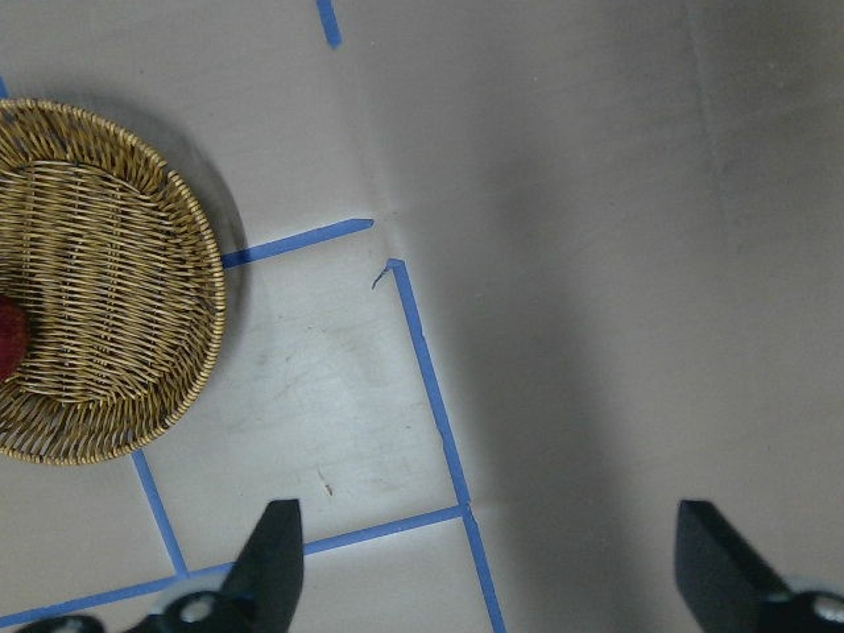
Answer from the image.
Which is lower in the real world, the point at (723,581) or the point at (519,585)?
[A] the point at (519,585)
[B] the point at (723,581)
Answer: [A]
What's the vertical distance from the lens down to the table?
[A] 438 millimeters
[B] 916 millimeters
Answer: [A]
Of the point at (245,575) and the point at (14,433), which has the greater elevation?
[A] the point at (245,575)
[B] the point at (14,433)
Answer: [A]
